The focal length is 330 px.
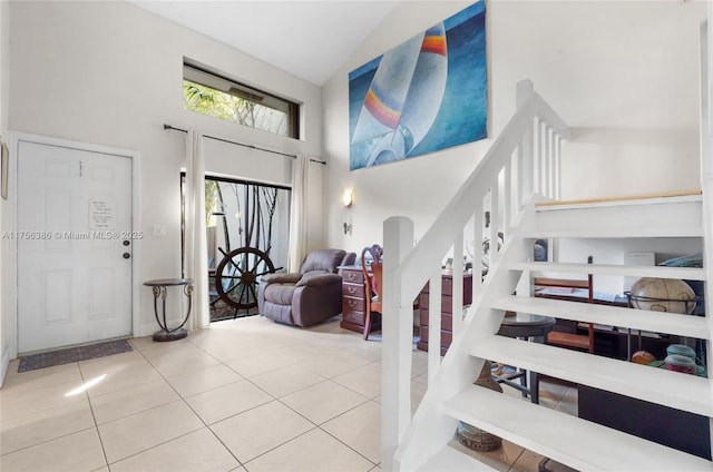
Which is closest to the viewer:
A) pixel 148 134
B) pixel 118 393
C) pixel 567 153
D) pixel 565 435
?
pixel 565 435

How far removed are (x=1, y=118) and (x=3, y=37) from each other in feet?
2.33

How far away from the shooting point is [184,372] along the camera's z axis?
2.66m

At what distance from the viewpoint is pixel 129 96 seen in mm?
3611

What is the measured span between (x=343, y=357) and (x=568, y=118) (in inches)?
117

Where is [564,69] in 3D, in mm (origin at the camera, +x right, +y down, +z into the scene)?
(1903, -1526, 3004)

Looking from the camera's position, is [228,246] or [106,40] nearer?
[106,40]

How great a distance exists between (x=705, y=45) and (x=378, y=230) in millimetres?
3498

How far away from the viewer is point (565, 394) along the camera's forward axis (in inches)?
87.9

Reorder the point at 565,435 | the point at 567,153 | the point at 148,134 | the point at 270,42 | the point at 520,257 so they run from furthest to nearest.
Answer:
the point at 270,42 → the point at 148,134 → the point at 567,153 → the point at 520,257 → the point at 565,435

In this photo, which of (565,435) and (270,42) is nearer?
(565,435)

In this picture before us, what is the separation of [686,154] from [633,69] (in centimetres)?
80

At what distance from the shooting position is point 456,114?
3.72 meters

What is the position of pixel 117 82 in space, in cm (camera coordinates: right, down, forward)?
(-258, -165, 354)

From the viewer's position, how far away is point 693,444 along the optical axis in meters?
1.17

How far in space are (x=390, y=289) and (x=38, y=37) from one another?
13.9ft

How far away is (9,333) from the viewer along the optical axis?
2.91 meters

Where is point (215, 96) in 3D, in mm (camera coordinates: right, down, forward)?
(-1900, -1885, 4422)

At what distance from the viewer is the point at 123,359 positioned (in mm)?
2979

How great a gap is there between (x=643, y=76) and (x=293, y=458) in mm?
3648

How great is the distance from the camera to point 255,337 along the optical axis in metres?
3.62

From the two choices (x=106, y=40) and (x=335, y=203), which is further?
(x=335, y=203)

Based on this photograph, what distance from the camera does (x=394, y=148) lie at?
4.35 metres
